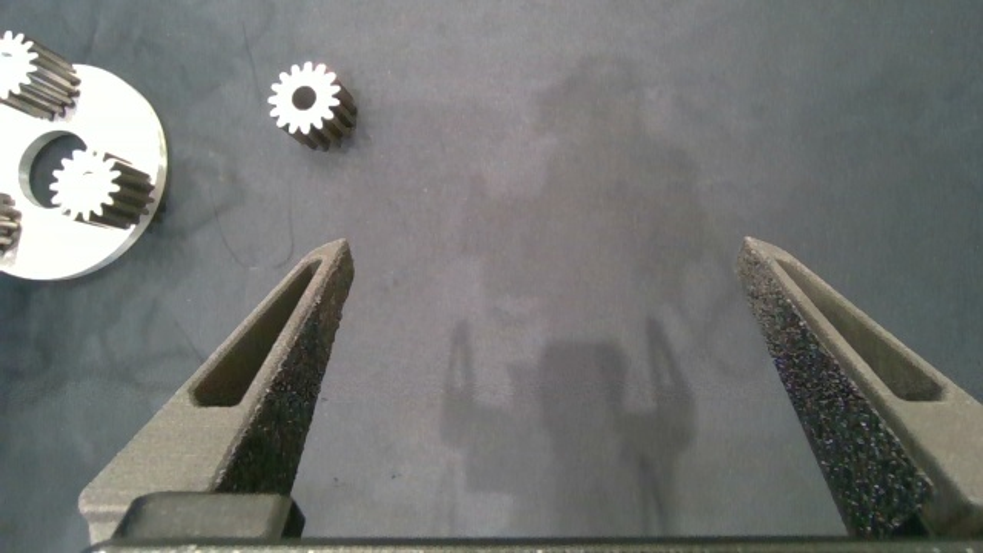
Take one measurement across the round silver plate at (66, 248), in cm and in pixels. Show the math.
Real span ≈ 13.1 cm
Edge pixels: (83, 65), (83, 274)
Span in pixels = 274 - 65 = 209 px
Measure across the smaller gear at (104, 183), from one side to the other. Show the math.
Real span ≈ 3.9 cm
Edge pixels: (94, 223), (111, 156)
Span in pixels = √((111 - 94)² + (223 - 156)²) = 69 px
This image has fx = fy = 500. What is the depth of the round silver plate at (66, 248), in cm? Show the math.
Depth = focal length × real span / span in pixels = 500 × 13.1 / 209 = 31.3 cm
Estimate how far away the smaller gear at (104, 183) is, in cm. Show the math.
Depth = focal length × real span / span in pixels = 500 × 3.9 / 69 = 28.3 cm
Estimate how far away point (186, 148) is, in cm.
30.9
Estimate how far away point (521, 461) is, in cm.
26.6
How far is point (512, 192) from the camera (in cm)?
28.5
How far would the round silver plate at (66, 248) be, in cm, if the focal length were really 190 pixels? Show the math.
Depth = focal length × real span / span in pixels = 190 × 13.1 / 209 = 11.9 cm
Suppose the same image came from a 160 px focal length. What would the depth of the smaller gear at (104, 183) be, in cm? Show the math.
Depth = focal length × real span / span in pixels = 160 × 3.9 / 69 = 9.0 cm
